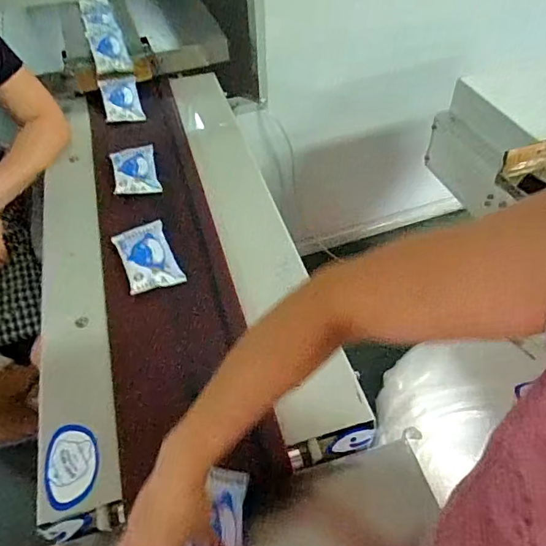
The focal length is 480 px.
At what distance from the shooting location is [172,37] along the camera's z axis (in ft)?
3.878

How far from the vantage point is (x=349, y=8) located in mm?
1027

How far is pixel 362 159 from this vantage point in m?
1.676

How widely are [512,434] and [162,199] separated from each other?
0.698m

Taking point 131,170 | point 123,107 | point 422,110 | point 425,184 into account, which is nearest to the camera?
point 131,170

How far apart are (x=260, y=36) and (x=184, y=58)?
0.185m

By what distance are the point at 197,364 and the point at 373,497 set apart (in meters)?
0.312

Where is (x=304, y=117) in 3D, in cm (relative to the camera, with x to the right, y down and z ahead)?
(9.5, -46.6, 142.4)

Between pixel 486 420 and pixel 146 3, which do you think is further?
pixel 146 3

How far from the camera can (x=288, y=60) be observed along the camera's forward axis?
1215 millimetres

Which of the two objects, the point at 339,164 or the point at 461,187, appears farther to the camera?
the point at 339,164

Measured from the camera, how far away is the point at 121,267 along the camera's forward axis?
753 mm

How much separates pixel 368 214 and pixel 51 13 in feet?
4.025

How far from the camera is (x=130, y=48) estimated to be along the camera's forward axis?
41.06 inches

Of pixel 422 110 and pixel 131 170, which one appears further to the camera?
pixel 422 110

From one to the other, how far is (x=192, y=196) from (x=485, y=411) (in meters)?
0.653

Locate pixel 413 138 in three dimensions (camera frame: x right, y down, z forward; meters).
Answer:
(0.496, -0.472, 1.672)

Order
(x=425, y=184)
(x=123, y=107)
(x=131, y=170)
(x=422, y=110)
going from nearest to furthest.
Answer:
1. (x=131, y=170)
2. (x=123, y=107)
3. (x=422, y=110)
4. (x=425, y=184)

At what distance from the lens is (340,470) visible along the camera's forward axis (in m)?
0.681

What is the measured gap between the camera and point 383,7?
41.77 inches

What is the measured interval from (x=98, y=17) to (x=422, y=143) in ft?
3.664

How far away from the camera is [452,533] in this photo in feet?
1.501

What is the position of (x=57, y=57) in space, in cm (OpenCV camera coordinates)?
(-48.9, -48.8, 107.8)
